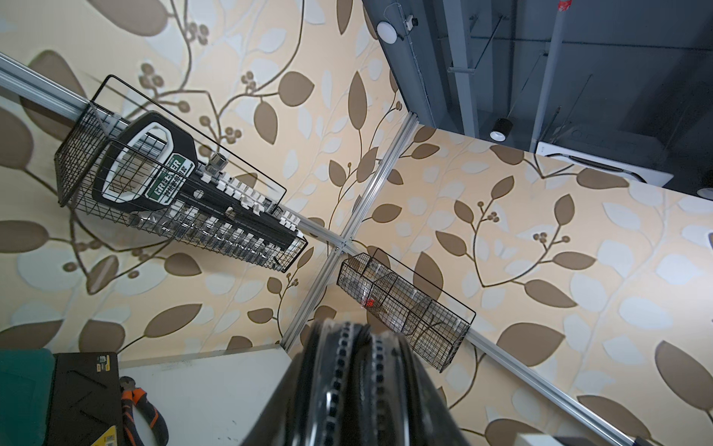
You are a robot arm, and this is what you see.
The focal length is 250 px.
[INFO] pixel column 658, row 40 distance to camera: 204 centimetres
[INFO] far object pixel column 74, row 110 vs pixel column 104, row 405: pixel column 104, row 405
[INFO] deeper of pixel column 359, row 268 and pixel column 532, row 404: pixel column 359, row 268
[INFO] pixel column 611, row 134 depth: 242 centimetres
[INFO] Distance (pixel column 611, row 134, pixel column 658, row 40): 69 centimetres
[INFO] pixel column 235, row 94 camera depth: 51 centimetres
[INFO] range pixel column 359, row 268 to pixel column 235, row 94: 59 centimetres
